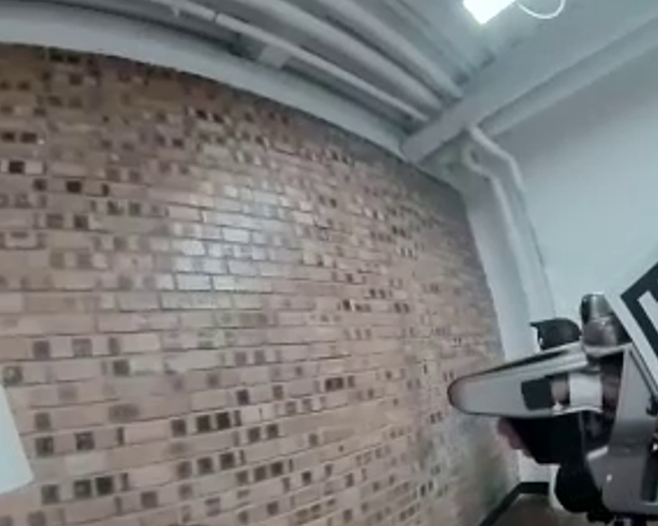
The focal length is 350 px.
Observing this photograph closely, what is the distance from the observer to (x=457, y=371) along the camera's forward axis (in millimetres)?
2031

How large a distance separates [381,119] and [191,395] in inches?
89.82

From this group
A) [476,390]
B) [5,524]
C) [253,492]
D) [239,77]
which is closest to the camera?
[476,390]

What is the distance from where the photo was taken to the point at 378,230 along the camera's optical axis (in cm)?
189.4

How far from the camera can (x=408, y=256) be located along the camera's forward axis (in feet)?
6.67

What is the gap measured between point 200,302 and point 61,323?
1.360 feet

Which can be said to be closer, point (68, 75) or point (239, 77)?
point (68, 75)

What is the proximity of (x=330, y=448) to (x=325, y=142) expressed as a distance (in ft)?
4.75

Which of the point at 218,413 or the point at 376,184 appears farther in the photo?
the point at 376,184

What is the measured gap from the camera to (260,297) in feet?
3.83

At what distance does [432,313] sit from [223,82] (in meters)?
1.54

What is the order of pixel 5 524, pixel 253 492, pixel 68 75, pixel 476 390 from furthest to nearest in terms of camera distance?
pixel 68 75 → pixel 253 492 → pixel 5 524 → pixel 476 390

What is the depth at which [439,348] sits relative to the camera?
76.47 inches

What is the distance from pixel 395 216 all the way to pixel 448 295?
0.58 m

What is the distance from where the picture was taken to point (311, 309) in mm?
1324

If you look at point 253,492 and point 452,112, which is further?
point 452,112

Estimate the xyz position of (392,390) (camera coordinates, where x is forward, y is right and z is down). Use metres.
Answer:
(1.519, 0.296, 0.530)

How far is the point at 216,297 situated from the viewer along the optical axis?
3.420 ft

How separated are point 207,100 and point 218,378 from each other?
1.13 metres

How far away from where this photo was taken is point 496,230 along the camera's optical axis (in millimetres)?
3022

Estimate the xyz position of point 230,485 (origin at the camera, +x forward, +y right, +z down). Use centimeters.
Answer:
(83.2, -23.9, 62.1)

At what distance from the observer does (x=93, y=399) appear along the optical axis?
66.0 centimetres

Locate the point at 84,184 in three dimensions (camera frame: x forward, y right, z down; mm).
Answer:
(868, -676, -270)
